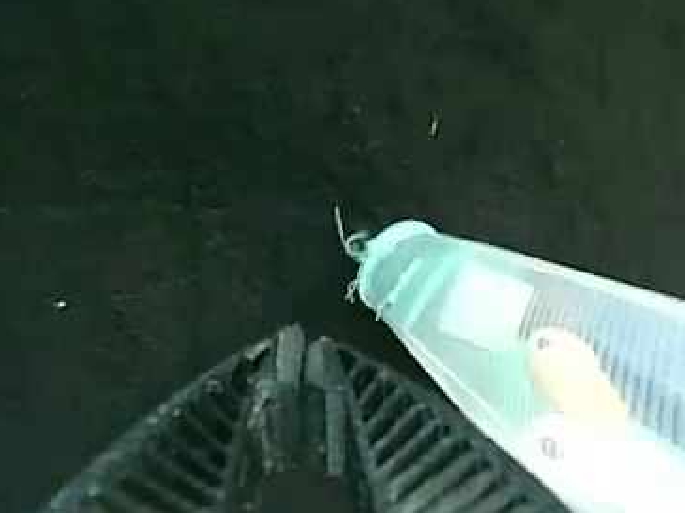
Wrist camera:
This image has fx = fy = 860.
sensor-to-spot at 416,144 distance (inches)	9.3
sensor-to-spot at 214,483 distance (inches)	4.1
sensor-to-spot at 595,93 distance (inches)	9.0
